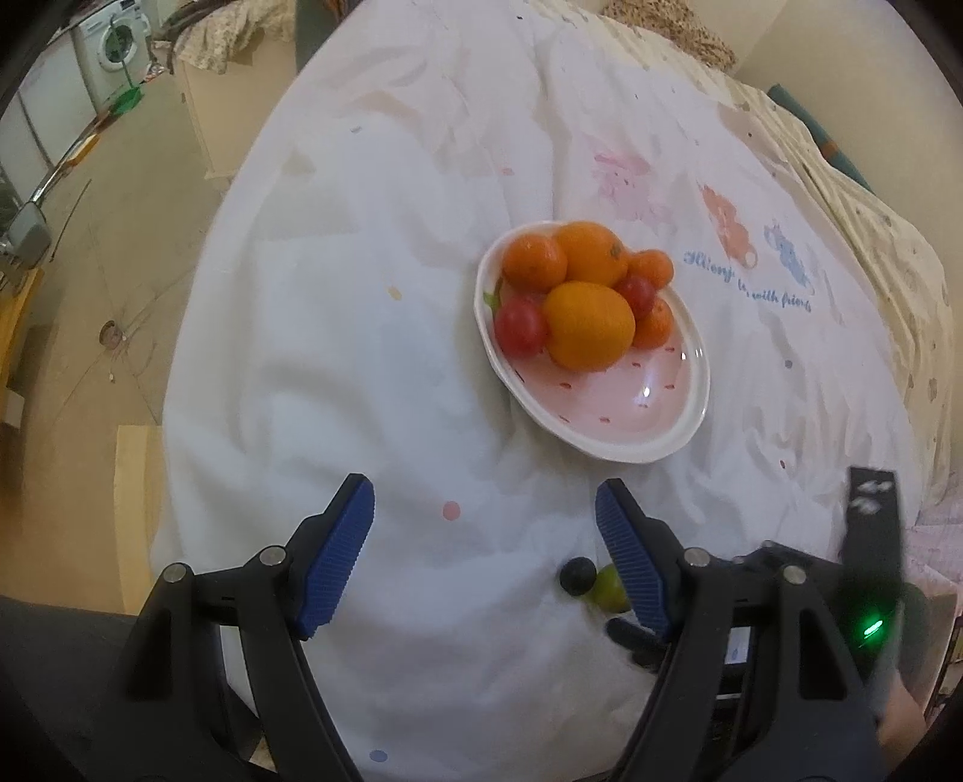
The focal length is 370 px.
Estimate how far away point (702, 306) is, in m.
0.31
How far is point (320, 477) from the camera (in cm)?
16.8
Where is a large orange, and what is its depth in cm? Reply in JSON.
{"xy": [590, 321], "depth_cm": 21.2}
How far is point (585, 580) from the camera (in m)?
0.19
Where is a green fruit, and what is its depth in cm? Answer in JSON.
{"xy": [610, 595], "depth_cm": 18.1}
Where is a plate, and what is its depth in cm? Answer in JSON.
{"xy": [637, 411], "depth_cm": 25.7}
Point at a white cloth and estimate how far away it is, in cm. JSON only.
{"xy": [329, 354], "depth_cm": 18.8}
